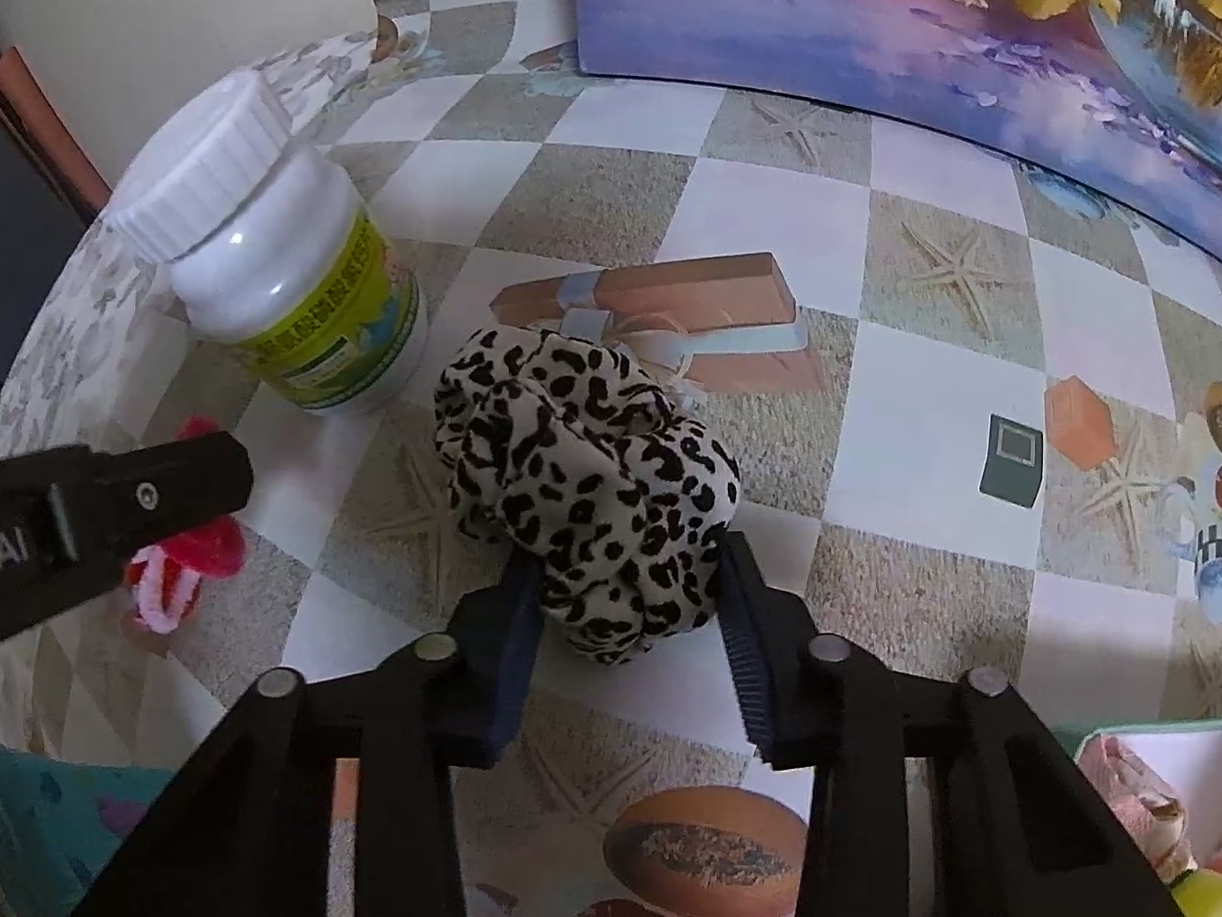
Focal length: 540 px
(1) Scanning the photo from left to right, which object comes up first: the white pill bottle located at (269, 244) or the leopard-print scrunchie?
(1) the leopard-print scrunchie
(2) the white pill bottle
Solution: 2
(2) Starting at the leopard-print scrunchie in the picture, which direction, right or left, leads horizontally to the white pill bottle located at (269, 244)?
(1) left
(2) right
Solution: 1
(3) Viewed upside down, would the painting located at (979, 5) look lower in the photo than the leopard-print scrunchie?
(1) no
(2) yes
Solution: 2
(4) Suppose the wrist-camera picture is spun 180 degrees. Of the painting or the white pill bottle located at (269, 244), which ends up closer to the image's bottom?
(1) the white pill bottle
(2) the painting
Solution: 2
